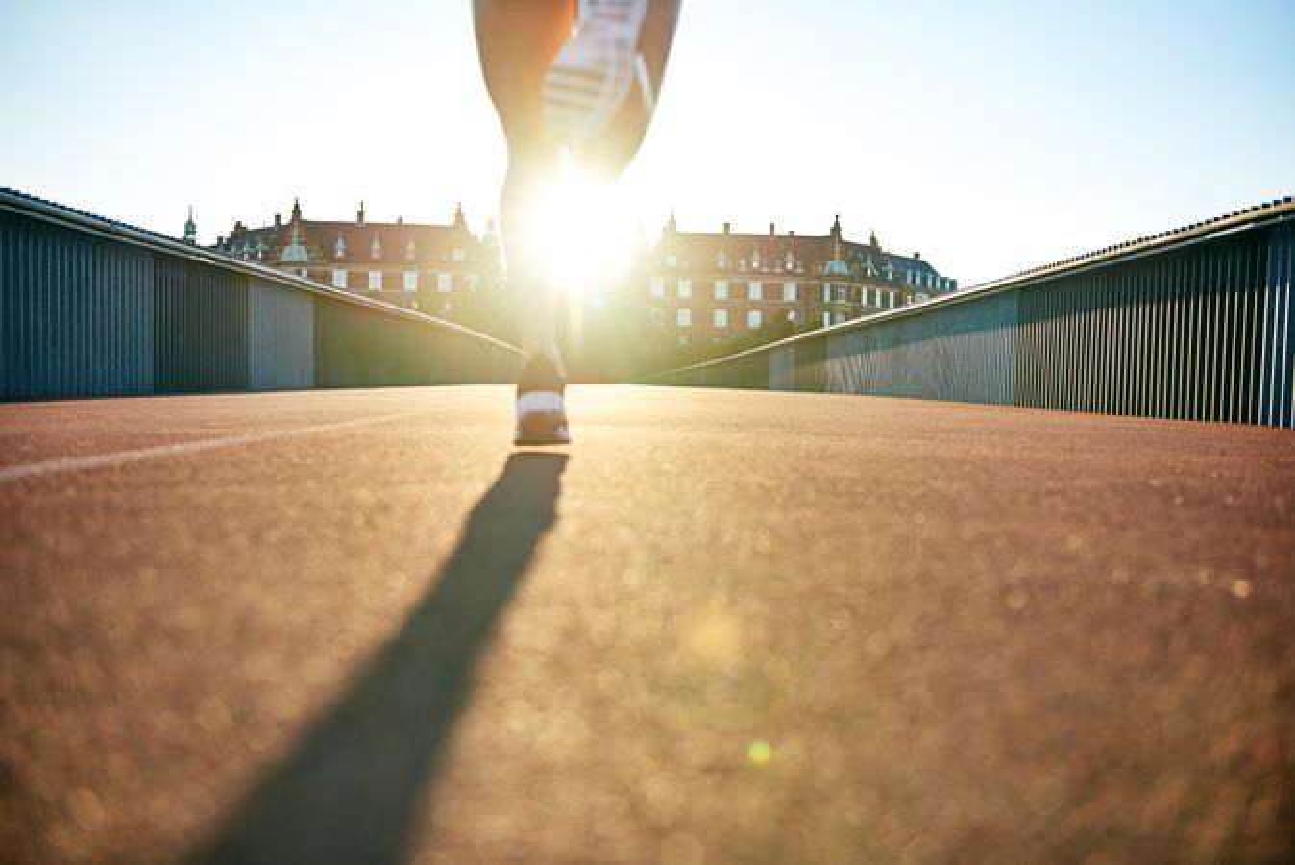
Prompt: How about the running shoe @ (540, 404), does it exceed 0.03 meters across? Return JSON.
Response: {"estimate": true}

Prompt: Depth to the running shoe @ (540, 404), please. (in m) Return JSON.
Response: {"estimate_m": 2.29}

